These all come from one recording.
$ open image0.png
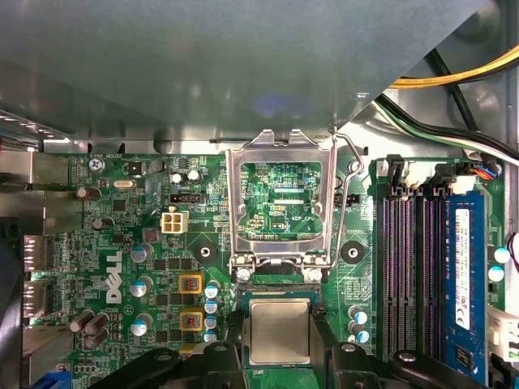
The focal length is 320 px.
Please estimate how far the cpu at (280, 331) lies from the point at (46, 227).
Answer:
~4.5 in
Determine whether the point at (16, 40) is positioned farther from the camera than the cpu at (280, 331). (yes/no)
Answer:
no
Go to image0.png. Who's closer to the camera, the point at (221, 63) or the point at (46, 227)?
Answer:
The point at (221, 63) is closer to the camera.
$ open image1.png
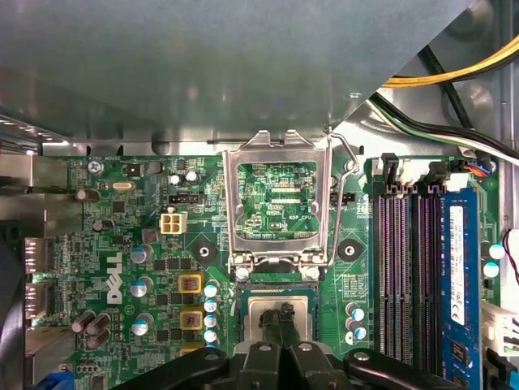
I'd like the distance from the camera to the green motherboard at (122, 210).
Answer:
Approximately 6.5 in.
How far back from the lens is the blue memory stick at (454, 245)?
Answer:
I'd estimate 5.9 in.
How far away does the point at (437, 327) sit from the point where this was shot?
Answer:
Maybe 6.3 in.
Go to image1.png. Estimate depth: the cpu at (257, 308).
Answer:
I'd estimate 6.3 in.
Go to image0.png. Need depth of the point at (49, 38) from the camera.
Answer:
Its depth is about 2.6 in.
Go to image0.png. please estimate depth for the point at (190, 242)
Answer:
About 6.5 in from the camera.
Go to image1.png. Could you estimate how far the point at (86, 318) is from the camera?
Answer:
Looks like 6.2 in.
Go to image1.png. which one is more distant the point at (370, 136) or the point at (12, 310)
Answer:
The point at (370, 136), I'd say.
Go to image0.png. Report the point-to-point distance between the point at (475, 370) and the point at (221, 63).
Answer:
6.3 in
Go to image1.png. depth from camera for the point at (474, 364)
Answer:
Close to 5.4 in.
